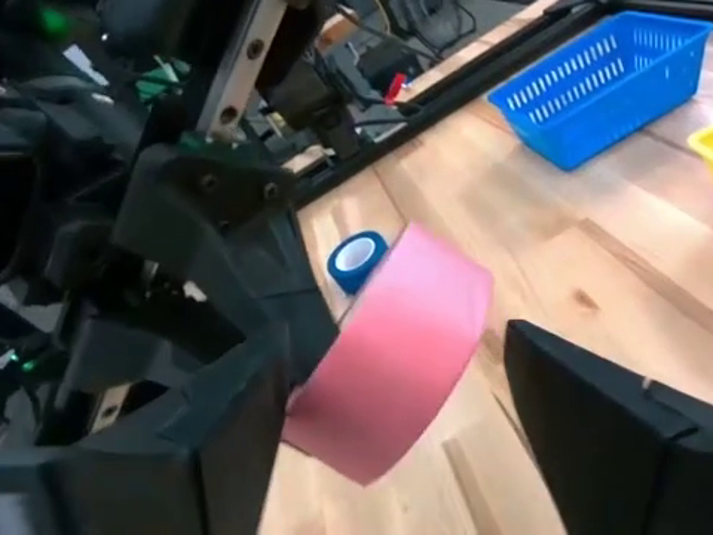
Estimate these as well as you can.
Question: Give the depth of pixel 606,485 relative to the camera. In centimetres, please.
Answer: 7.1

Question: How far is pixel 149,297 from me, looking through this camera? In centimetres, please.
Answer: 14.0

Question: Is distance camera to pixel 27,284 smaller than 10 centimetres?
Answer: no

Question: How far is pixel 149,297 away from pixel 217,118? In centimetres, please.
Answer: 5.5

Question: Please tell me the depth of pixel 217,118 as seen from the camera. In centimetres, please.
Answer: 13.8

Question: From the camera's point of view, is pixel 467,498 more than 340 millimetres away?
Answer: no

